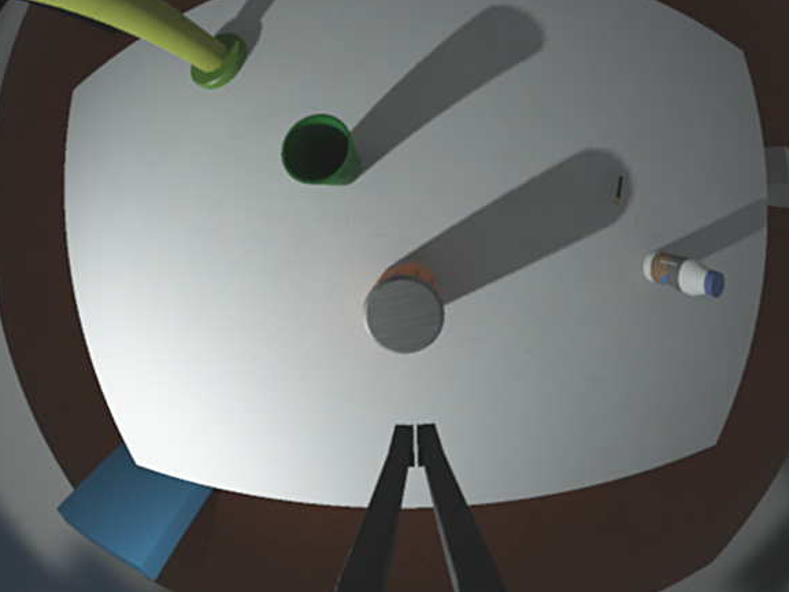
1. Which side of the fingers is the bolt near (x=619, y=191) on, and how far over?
273 millimetres right
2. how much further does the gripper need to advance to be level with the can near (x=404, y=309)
161 millimetres
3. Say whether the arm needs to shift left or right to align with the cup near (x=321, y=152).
left
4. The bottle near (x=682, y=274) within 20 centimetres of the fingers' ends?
no
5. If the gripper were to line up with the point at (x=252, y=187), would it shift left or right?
left
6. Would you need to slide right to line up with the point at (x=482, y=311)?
yes
